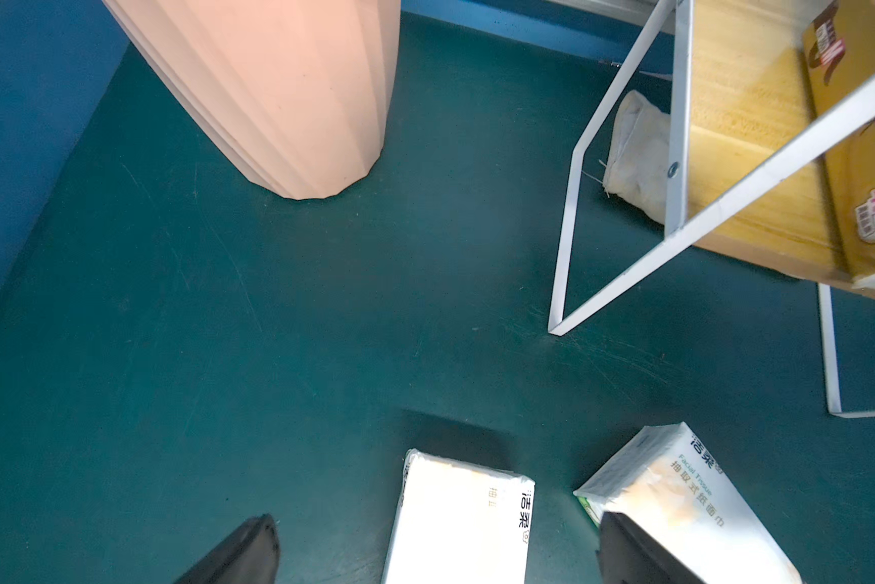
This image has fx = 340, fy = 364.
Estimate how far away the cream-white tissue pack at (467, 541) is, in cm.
21.7
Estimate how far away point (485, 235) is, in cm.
32.4
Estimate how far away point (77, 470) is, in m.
0.243
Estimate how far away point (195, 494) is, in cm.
24.7
